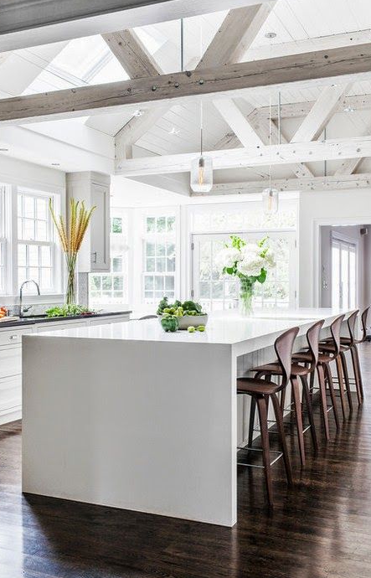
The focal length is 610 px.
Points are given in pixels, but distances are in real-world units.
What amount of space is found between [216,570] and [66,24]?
7.36 feet

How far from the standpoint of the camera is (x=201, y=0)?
7.00 feet

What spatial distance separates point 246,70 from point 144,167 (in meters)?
3.77

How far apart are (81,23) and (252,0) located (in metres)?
0.64

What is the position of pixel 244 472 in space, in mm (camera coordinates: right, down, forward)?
(375, 1160, 3875)

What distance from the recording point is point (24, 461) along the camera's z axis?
11.6 ft

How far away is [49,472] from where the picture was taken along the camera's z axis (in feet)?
11.4

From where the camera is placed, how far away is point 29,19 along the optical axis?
2.33 m

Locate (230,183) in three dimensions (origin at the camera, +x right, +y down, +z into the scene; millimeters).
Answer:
(723, -1693, 9769)

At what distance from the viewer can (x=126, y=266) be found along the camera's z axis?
10.7 metres

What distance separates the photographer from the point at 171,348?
319 centimetres

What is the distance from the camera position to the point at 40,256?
7131 millimetres

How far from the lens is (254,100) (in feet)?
28.7

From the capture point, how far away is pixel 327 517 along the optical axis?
10.2 feet

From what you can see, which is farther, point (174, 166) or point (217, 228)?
point (217, 228)

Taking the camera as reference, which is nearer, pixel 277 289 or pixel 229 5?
pixel 229 5

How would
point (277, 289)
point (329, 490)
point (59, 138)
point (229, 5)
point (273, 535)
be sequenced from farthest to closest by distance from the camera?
point (277, 289), point (59, 138), point (329, 490), point (273, 535), point (229, 5)

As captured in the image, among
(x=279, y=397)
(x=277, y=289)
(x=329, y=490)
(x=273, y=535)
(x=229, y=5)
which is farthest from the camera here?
(x=277, y=289)

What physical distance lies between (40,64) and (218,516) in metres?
4.46

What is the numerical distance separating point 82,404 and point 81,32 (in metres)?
1.94

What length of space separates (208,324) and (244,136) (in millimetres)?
4093

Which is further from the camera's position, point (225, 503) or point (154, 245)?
point (154, 245)

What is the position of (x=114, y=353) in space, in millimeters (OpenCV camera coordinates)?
(-387, 348, 3338)
